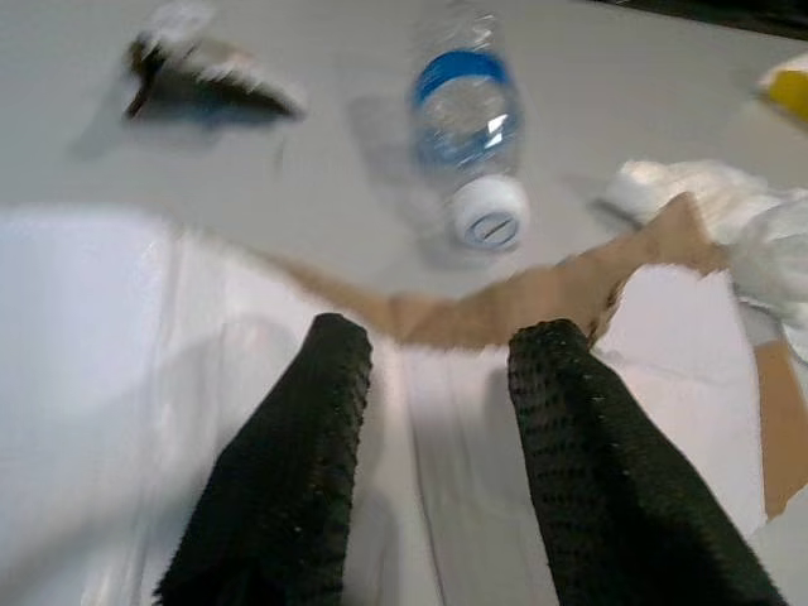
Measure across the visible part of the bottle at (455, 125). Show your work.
Actual span ≈ 4.9 cm
Edge pixels: (414, 129), (520, 121)
Span in the image = sqrt((520 - 414)^2 + (129 - 121)^2) = 106 px
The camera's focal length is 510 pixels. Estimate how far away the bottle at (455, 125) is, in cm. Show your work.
Distance from the camera = focal length * actual span / span in the image = 510 * 4.9 / 106 = 23.6 cm
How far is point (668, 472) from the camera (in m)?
0.06
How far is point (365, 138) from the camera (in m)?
0.28
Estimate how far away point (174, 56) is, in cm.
22.6
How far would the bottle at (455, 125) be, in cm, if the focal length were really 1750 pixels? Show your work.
Distance from the camera = focal length * actual span / span in the image = 1750 * 4.9 / 106 = 80.9 cm
